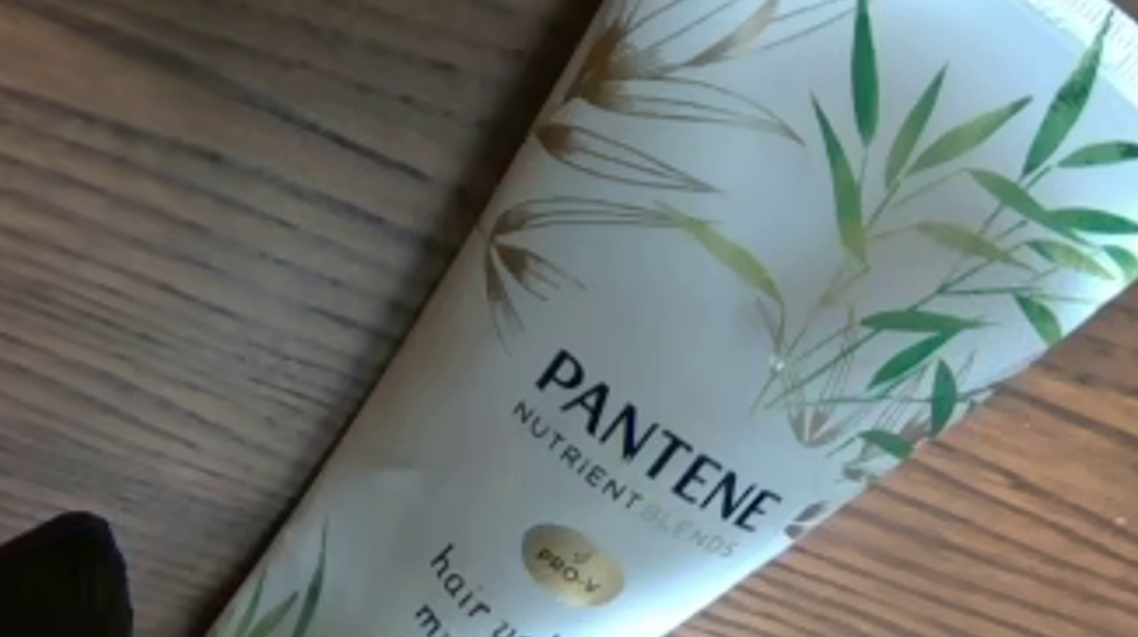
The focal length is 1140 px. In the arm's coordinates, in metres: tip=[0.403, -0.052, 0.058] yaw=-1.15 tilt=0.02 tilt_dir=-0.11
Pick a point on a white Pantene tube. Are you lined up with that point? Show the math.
White Pantene tube: pixel (877, 152)
Where the gripper would land: (686, 362)
Gap right in the picture ~ 0.020 m
Gap up in the picture ~ 0.021 m
Picture right, in the arm's axes = (cos(yaw), sin(yaw)) = (cos(-1.15), sin(-1.15)) = (0.408, -0.913)
Picture up, in the arm's axes = (-sin(yaw), cos(yaw)) = (0.913, 0.408)
Move = gap right * picture right + gap up * picture up = 0.020 * (0.408, -0.913) + 0.021 * (0.913, 0.408) = (0.027, -0.010) m
New position = tip + move = (0.403, -0.052) + (0.027, -0.010) = (0.430, -0.062) m
Length of the move = sqrt(0.027**2 + (-0.010)**2) = 0.029 m
Lined up (within 0.02 m)? 0.029 >= 0.02, so no
